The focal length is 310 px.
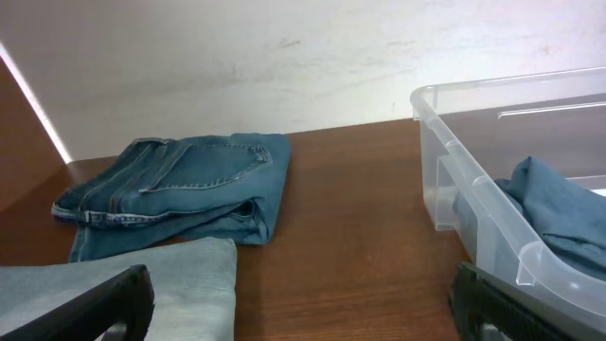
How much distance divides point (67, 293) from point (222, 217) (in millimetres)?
158

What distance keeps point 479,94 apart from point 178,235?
384 mm

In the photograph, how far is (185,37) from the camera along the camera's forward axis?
54.2 cm

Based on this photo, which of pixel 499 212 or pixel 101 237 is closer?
pixel 499 212

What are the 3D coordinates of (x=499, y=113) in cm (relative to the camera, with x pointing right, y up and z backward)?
(21.8, 6.5, -34.1)

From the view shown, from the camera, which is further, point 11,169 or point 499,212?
point 11,169

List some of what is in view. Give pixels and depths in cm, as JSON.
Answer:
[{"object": "blue garment", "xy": [560, 205], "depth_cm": 25.1}, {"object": "light jeans", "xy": [194, 289], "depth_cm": 26.0}]

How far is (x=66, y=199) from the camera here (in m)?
0.39

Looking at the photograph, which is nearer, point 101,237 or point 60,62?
point 101,237

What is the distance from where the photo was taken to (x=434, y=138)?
26.9 cm

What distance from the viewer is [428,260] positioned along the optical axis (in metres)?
0.30

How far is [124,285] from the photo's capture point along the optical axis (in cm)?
8.1

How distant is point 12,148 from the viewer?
1.795ft

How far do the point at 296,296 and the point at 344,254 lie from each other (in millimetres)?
69

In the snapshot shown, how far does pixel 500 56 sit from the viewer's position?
55.6 centimetres

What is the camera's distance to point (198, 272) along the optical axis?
0.903 feet

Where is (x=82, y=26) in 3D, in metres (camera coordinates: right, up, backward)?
(-0.388, 0.253, -0.532)

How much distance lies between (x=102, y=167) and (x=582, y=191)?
736mm
